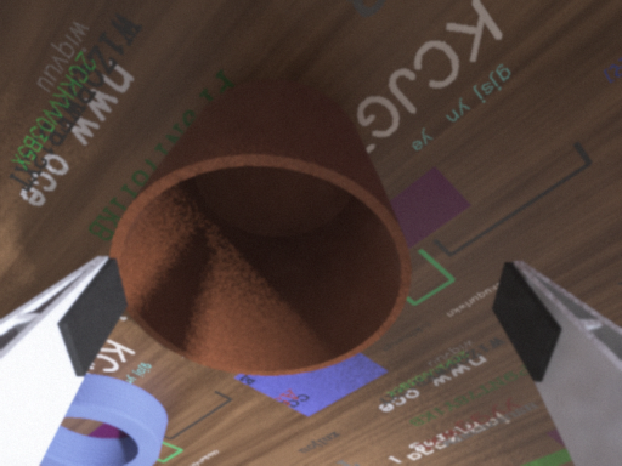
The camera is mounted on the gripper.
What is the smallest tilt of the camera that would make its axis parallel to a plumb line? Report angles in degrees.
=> 37
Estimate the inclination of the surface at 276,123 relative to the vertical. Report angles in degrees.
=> 4
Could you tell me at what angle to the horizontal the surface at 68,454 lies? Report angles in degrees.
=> 90
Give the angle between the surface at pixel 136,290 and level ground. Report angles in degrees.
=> 87
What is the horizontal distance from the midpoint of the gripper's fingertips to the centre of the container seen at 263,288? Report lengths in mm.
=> 34
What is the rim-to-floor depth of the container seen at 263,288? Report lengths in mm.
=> 80
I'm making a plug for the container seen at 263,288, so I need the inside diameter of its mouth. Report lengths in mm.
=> 90
